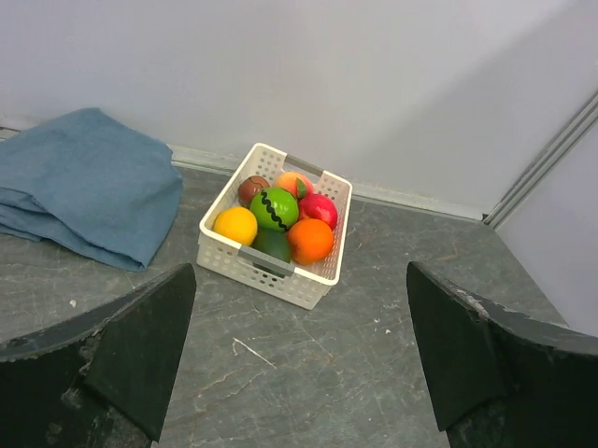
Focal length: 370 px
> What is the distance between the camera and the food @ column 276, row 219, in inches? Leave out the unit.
23.7
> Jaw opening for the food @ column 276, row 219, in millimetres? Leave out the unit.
73
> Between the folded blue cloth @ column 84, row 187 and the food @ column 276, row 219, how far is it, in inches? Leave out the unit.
11.4
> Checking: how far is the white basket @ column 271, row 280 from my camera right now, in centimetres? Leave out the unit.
53.5
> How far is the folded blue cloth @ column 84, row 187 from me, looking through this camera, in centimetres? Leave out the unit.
53.0
